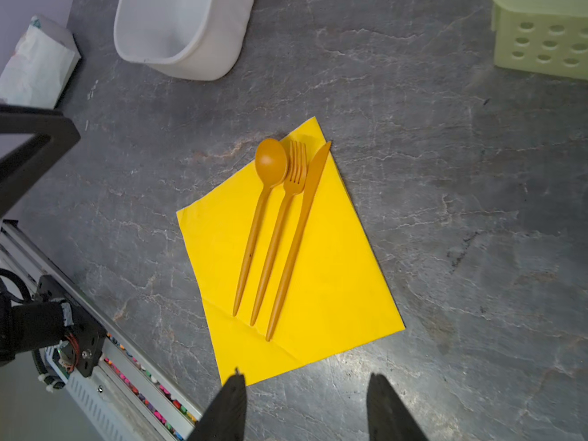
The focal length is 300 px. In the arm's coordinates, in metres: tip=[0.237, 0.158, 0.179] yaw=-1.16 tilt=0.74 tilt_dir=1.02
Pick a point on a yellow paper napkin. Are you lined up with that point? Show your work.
Yellow paper napkin: pixel (340, 311)
Spot straight below the gripper: (398, 310)
Offset right in the picture: about -0.050 m
Offset up in the picture: about -0.004 m
Picture right, in the arm's axes = (cos(yaw), sin(yaw)) = (cos(-1.16), sin(-1.16)) = (0.399, -0.917)
Picture up, in the arm's axes = (-sin(yaw), cos(yaw)) = (0.917, 0.399)
Move = offset right * picture right + offset up * picture up = -0.050 * (0.399, -0.917) + (-0.004) * (0.917, 0.399) = (-0.024, 0.044) m
New position = tip + move = (0.237, 0.158) + (-0.024, 0.044) = (0.213, 0.202) m
Length of the move = sqrt((-0.024)^2 + 0.044^2) = 0.050 m
Lined up (within 0.02 m)? 0.050 >= 0.02, so no
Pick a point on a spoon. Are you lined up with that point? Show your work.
Spoon: pixel (272, 157)
Spot straight below the gripper: (398, 310)
Offset right in the picture: about -0.111 m
Offset up in the picture: about 0.131 m
Picture right, in the arm's axes = (cos(yaw), sin(yaw)) = (cos(-1.16), sin(-1.16)) = (0.399, -0.917)
Picture up, in the arm's axes = (-sin(yaw), cos(yaw)) = (0.917, 0.399)
Move = offset right * picture right + offset up * picture up = -0.111 * (0.399, -0.917) + 0.131 * (0.917, 0.399) = (0.076, 0.154) m
New position = tip + move = (0.237, 0.158) + (0.076, 0.154) = (0.313, 0.312) m
Length of the move = sqrt(0.076^2 + 0.154^2) = 0.172 m
Lined up (within 0.02 m)? 0.172 >= 0.02, so no
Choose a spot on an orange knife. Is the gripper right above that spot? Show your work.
Orange knife: pixel (316, 167)
Spot straight below the gripper: (398, 310)
Offset right in the picture: about -0.070 m
Offset up in the picture: about 0.121 m
Picture right, in the arm's axes = (cos(yaw), sin(yaw)) = (cos(-1.16), sin(-1.16)) = (0.399, -0.917)
Picture up, in the arm's axes = (-sin(yaw), cos(yaw)) = (0.917, 0.399)
Move = offset right * picture right + offset up * picture up = -0.070 * (0.399, -0.917) + 0.121 * (0.917, 0.399) = (0.083, 0.112) m
New position = tip + move = (0.237, 0.158) + (0.083, 0.112) = (0.320, 0.270) m
Length of the move = sqrt(0.083^2 + 0.112^2) = 0.139 m
Lined up (within 0.02 m)? 0.139 >= 0.02, so no
